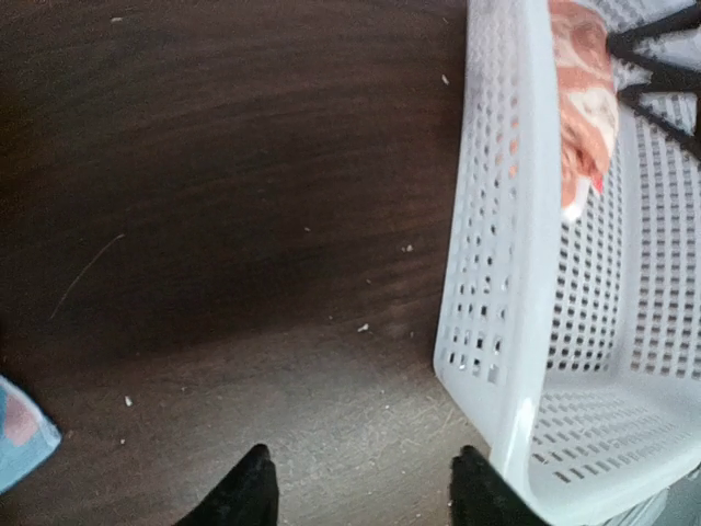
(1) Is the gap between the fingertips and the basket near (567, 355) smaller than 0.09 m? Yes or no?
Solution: No.
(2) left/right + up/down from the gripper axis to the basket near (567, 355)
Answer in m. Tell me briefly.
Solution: You'd move 0.144 m right and 0.059 m down.
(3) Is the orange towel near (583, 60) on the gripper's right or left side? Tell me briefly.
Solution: It's right for the orange towel.
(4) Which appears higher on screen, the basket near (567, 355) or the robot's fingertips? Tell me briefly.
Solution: The basket near (567, 355) is higher in the picture.
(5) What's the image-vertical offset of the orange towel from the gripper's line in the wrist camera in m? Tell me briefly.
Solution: Target offset 0.136 m up.
